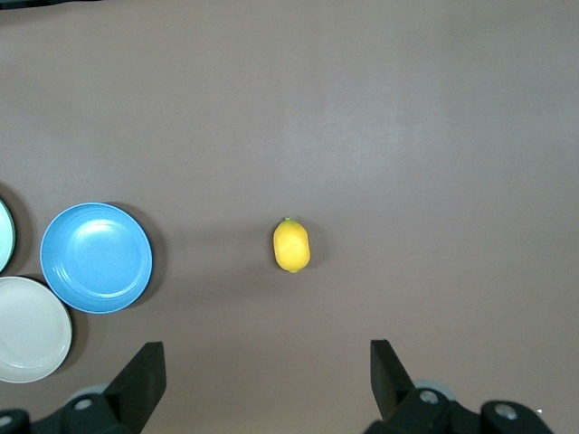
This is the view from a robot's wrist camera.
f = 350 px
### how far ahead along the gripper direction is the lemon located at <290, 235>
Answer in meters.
0.404

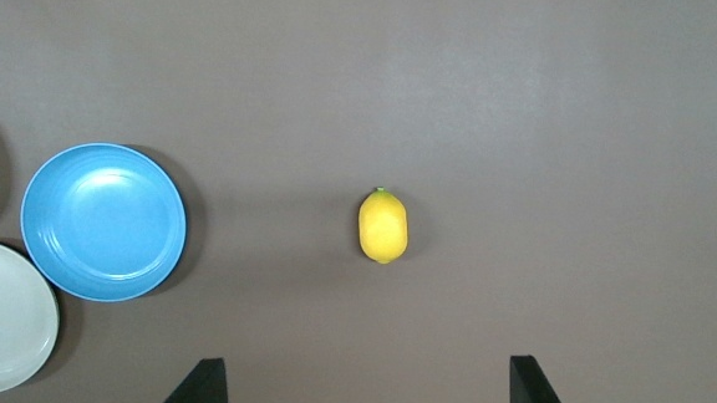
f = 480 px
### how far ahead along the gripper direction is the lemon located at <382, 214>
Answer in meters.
0.405

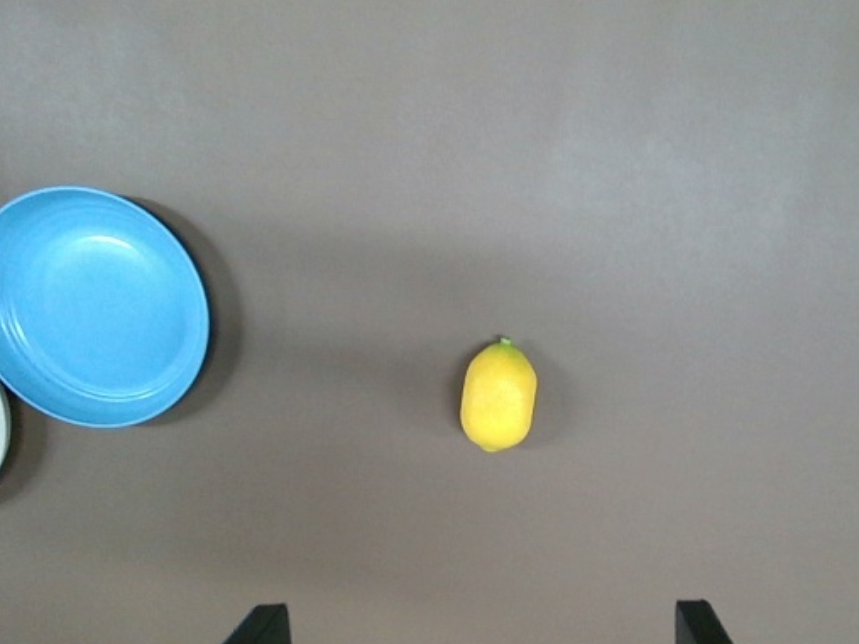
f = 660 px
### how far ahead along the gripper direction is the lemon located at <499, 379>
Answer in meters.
0.348

